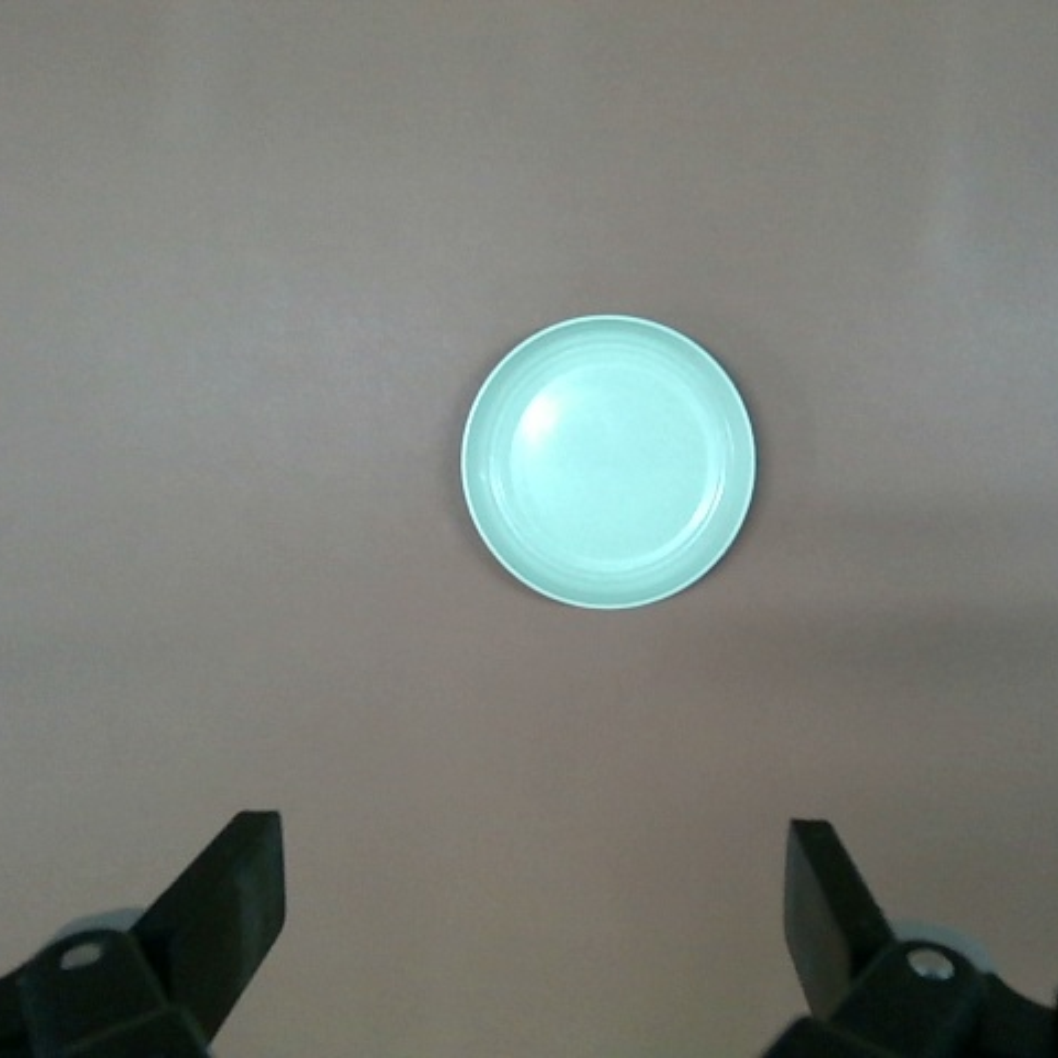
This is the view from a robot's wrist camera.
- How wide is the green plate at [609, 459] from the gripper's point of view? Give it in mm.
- 202 mm
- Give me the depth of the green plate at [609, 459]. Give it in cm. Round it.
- 60 cm
